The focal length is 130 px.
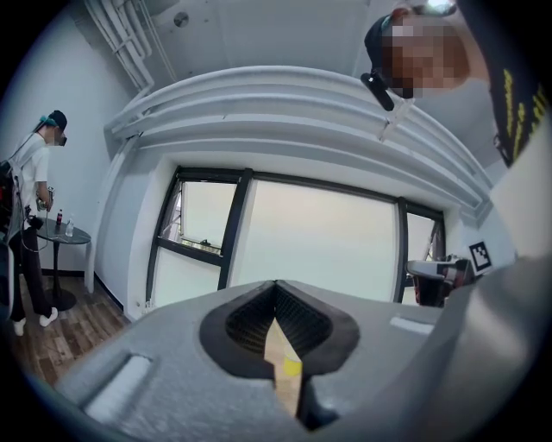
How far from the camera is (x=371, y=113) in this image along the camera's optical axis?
2.034ft

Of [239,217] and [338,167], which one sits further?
[239,217]

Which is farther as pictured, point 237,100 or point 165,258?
point 165,258

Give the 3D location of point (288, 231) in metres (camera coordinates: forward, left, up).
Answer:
(1.161, -0.107, -0.110)

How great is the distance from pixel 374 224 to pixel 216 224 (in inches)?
65.66

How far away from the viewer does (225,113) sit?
79.4 centimetres

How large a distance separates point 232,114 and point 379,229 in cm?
167.3

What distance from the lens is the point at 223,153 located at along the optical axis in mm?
1004

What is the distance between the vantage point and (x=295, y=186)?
1.25m

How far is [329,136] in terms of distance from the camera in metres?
0.93

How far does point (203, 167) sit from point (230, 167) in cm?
36.1

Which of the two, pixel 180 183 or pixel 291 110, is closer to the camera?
pixel 291 110

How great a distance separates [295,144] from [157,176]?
1.39 metres

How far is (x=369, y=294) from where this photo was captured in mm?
988

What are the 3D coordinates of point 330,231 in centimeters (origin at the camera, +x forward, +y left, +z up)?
(114.0, -49.6, -11.2)

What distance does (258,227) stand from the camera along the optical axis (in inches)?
46.69

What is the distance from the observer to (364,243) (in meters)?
1.10
